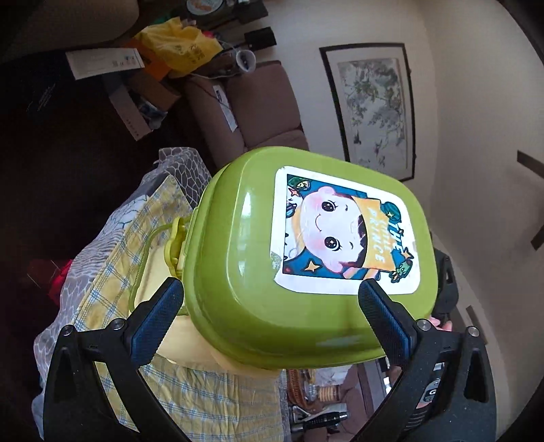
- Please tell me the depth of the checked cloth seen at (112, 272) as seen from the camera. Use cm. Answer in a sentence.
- The image puts the checked cloth seen at (112, 272) at a depth of 20.6 centimetres.
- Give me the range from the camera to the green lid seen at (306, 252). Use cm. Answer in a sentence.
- Seen from the camera, the green lid seen at (306, 252) lies at a depth of 12.8 centimetres.
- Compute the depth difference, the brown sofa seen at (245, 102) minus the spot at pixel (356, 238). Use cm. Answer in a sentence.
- From the viewpoint, the brown sofa seen at (245, 102) is farther than the spot at pixel (356, 238) by approximately 127.3 centimetres.
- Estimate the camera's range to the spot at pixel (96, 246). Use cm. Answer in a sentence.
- The range from the camera to the spot at pixel (96, 246) is 24.3 centimetres.
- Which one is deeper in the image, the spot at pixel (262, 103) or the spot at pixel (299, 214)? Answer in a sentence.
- Comparing how far the spot at pixel (299, 214) and the spot at pixel (262, 103) are from the camera, the farther is the spot at pixel (262, 103).
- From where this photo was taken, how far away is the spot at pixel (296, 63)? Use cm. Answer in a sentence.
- The distance from the camera to the spot at pixel (296, 63) comes out to 143.4 centimetres.
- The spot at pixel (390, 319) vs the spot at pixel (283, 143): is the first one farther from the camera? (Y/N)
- N
